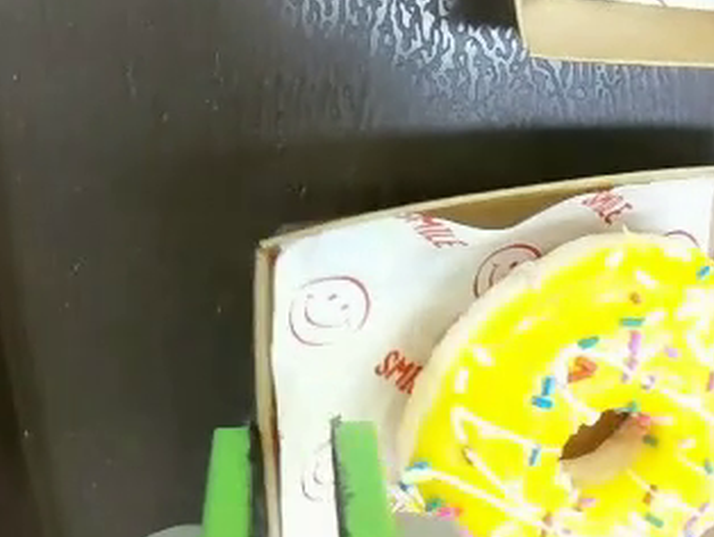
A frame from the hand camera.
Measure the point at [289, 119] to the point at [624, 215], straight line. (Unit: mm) 78 mm
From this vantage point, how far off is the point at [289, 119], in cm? 18.2 cm
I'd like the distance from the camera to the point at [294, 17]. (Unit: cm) 17.3 cm
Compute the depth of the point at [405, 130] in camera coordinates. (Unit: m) 0.185 m
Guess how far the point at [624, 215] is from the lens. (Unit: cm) 17.7 cm
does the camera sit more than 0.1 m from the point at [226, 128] Yes
